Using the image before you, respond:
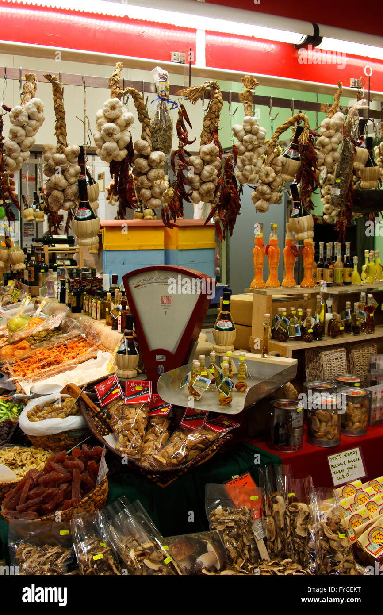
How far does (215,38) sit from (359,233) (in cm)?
311

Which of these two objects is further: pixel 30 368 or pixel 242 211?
pixel 242 211

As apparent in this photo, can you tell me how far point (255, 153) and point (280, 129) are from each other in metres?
0.24

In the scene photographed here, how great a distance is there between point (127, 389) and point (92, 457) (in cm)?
33

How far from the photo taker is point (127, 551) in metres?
1.56

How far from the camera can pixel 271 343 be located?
2.91 meters

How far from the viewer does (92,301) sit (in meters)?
3.60

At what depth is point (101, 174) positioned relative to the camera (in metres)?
5.91

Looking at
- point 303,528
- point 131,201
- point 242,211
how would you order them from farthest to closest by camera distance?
point 242,211 → point 131,201 → point 303,528

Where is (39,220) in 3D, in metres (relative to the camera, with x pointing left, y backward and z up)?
(1.71, -5.58, 0.98)

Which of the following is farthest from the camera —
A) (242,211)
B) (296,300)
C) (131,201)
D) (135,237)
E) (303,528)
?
(242,211)

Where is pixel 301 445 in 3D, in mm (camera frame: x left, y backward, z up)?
(-523, -2355, -655)

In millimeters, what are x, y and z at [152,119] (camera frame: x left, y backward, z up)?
(204, -2584, 979)

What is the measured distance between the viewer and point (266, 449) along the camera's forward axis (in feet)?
7.59

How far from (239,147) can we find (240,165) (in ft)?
0.31

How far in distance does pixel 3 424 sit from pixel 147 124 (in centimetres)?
162

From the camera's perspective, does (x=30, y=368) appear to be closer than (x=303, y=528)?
No

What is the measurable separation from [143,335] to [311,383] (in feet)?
3.15

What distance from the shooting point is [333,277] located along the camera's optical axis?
3.26 m

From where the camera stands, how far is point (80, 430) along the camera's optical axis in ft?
6.75

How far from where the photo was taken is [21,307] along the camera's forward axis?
4164 mm

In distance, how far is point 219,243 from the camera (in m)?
5.04

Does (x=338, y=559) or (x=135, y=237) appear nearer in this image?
(x=338, y=559)
